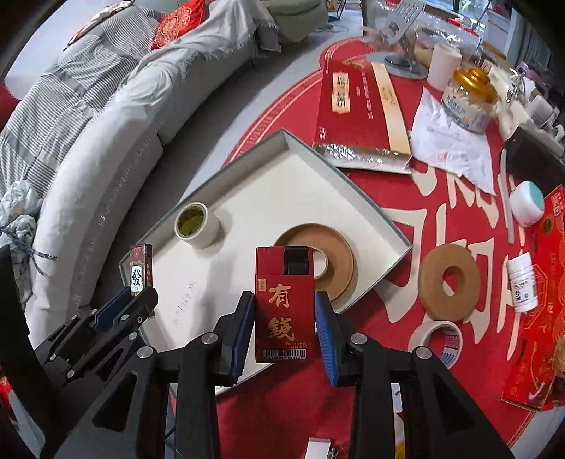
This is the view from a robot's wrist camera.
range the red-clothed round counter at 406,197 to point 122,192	868 millimetres
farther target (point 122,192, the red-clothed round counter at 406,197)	point 122,192
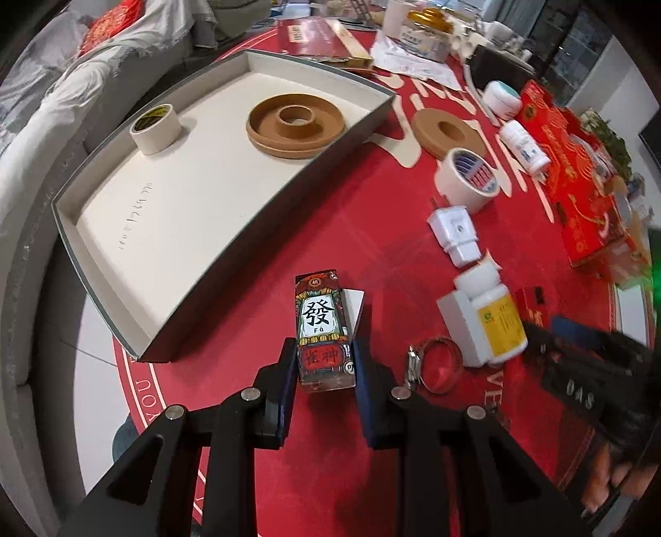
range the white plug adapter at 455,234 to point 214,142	210 millimetres
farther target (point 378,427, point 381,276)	point 381,276
